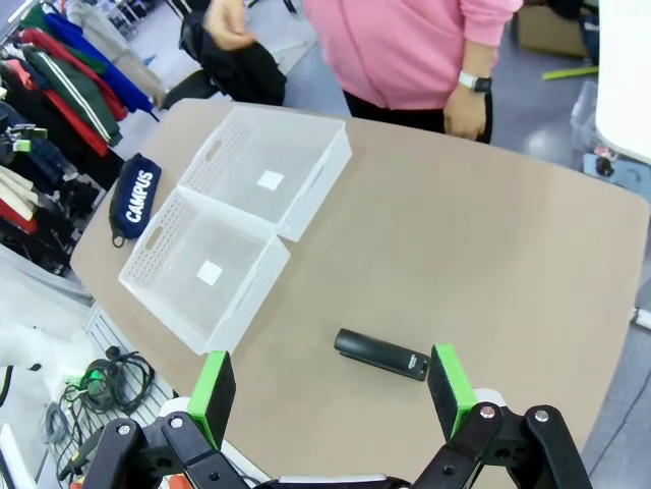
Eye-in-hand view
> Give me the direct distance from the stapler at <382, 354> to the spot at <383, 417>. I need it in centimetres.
The 3D distance between the stapler at <382, 354> and the spot at <383, 417> comes to 8.7cm.
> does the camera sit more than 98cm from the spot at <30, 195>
yes
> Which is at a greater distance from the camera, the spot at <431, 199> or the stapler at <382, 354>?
Out of the spot at <431, 199> and the stapler at <382, 354>, the one further from the camera is the spot at <431, 199>.
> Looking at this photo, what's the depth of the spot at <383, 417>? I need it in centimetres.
The range from the camera to the spot at <383, 417> is 43.1cm.
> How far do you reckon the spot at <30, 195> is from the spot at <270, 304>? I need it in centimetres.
Taking depth into account, the spot at <30, 195> and the spot at <270, 304> are 172.6cm apart.
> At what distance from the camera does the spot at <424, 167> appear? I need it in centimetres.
The photo places the spot at <424, 167> at a depth of 56.9cm.
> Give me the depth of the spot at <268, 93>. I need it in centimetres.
The depth of the spot at <268, 93> is 205.2cm.
